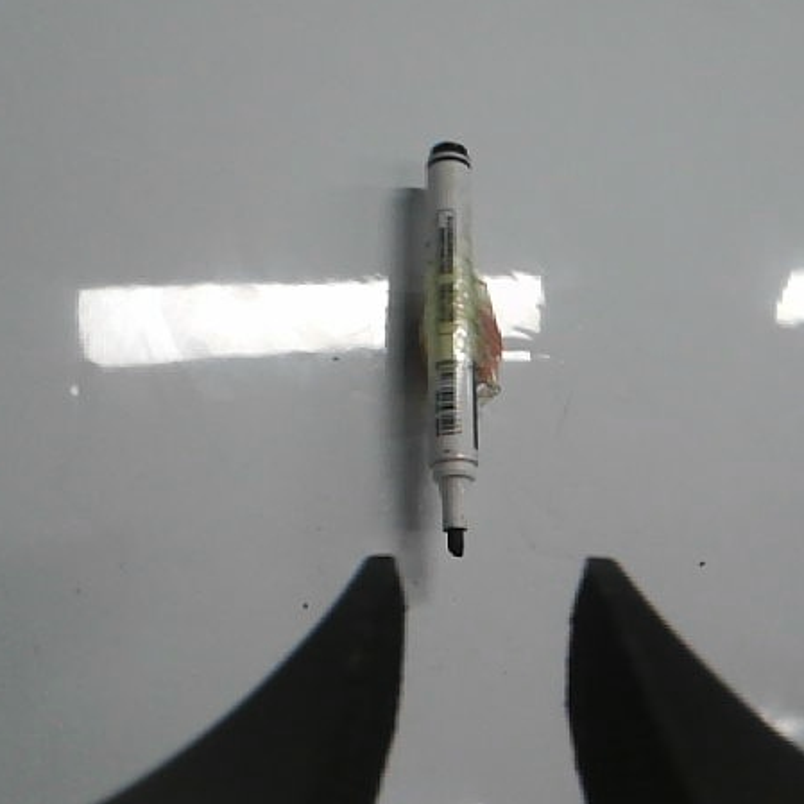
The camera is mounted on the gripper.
lateral correction for the marker seen at [453, 292] - 0.9 centimeters left
tool tip to the marker seen at [453, 292] along axis - 15.9 centimeters
